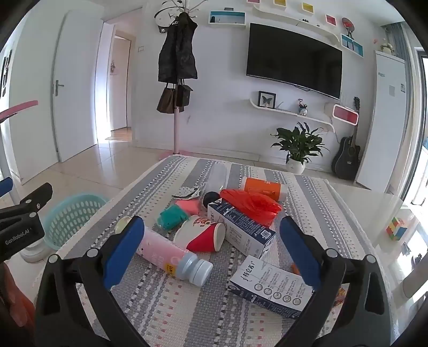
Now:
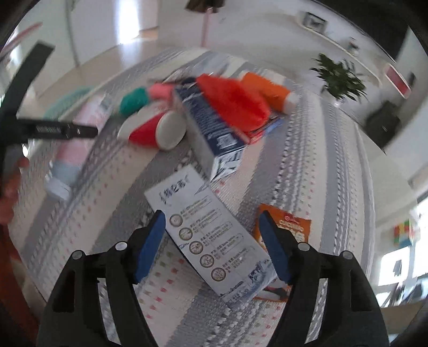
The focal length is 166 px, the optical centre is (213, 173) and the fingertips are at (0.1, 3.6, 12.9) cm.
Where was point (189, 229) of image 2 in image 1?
[268, 288]
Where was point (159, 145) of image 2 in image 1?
[215, 249]
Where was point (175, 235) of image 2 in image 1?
[262, 294]
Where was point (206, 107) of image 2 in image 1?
[243, 216]
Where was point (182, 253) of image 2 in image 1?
[270, 302]
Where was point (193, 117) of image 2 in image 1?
[237, 225]
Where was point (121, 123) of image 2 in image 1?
[172, 238]
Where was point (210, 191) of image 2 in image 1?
[269, 264]
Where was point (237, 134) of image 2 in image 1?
[267, 228]
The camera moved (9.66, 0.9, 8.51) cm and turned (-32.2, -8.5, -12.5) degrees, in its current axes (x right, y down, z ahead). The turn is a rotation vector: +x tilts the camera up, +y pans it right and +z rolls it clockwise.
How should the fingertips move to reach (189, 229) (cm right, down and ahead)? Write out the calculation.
Same point in image 1: (268, 288)
Lens distortion: too large to triangulate
Depth by eye ≈ 12.7 cm
Right of the camera ≈ -2.0 cm
Down from the camera ≈ 4.5 cm
Offset = (right, down, depth) − fingertips = (-2.0, 4.5, 12.7) − (0.1, 3.6, 12.9) = (-2.1, 0.9, -0.2) cm
Between the fingers? maybe
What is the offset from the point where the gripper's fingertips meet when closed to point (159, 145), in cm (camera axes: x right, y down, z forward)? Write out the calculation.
Same point in image 1: (215, 249)
Lens distortion: small
Without the rotation = (215, 249) rotated by (32.2, 8.5, 12.5) degrees = (234, 153)
Shift in x = 234 − 159 = 75 px
Pixels from centre = 234 − 213 = 21 px
Depth = (focal length × move right − pixels from centre × move ahead) / shift = (166 × 9.66 − 21 × 8.51) / 75 = (1603.56 − 178.71) / 75 = 1424.85 / 75 = 19.0 cm
Right of the camera ≈ -6.4 cm
Down from the camera ≈ -3.3 cm
Offset = (right, down, depth) − fingertips = (-6.4, -3.3, 19.0) − (0.1, 3.6, 12.9) = (-6.5, -6.9, 6.1) cm
Between the fingers? no
